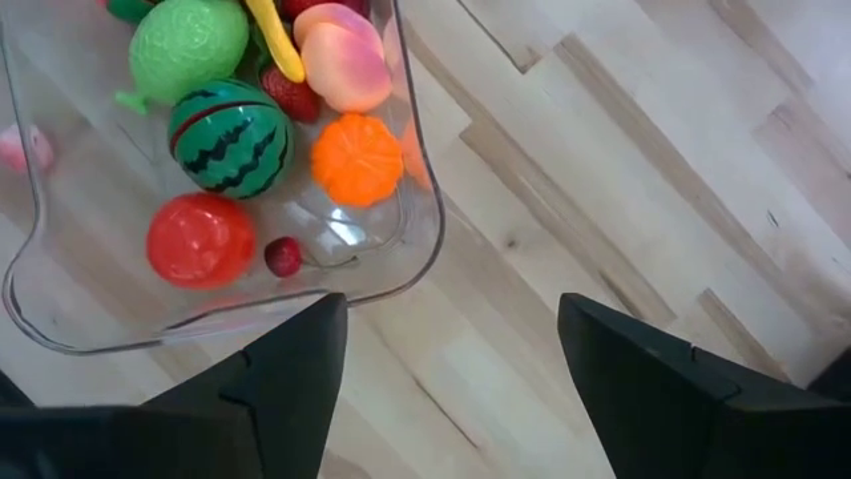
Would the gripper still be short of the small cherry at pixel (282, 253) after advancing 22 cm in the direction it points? no
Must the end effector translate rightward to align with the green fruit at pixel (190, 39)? no
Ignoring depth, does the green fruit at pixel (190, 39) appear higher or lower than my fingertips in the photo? higher
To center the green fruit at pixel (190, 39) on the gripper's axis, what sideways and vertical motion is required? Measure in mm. 130 mm left, 73 mm up
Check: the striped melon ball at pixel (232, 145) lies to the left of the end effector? yes
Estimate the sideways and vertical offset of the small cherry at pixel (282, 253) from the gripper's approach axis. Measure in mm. 92 mm left, 40 mm down
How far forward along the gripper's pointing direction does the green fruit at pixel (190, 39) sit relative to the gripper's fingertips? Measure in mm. 145 mm
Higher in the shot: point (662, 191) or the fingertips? point (662, 191)
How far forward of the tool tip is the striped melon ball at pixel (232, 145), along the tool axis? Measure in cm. 11.3 cm
